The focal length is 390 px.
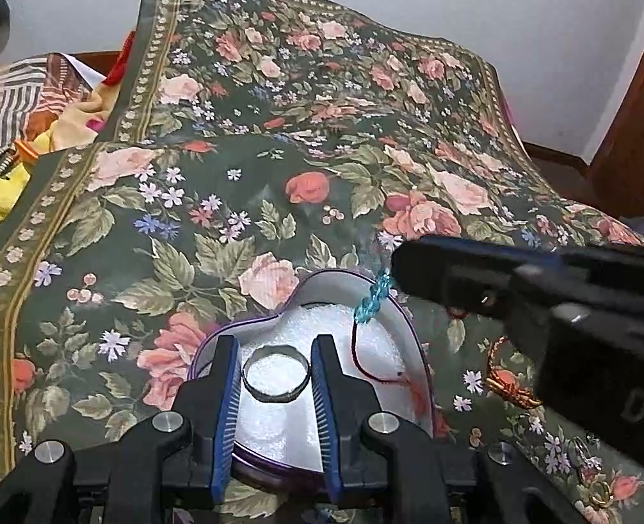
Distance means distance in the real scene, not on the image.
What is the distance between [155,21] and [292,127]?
295 millimetres

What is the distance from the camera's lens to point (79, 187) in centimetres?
22.5

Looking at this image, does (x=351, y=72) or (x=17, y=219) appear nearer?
(x=17, y=219)

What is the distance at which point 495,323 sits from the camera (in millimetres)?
226

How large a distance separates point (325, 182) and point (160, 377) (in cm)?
15.6

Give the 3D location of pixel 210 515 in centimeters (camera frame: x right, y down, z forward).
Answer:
(-4.0, 9.7, 12.3)

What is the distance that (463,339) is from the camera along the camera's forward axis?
0.709ft

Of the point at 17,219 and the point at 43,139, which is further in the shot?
the point at 43,139

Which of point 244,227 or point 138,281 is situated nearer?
point 138,281

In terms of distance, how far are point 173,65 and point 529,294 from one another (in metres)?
0.51

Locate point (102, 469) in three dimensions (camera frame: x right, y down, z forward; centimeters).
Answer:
(-4.3, 4.3, 6.2)

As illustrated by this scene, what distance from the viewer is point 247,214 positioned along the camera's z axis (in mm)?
236

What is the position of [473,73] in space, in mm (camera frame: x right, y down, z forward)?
(338, -400, 738)

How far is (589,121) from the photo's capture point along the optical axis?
1.82 m

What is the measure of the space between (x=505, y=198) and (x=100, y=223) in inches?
12.58

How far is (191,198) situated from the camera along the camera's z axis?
236mm

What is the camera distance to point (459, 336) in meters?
0.22

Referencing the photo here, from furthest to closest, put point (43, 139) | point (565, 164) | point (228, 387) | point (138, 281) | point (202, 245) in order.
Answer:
point (565, 164), point (43, 139), point (202, 245), point (138, 281), point (228, 387)

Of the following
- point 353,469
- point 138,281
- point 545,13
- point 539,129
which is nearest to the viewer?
point 353,469

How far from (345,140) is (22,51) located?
1.58m

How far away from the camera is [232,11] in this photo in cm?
53.7

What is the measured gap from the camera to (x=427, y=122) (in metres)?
0.61

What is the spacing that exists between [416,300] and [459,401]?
0.06 meters
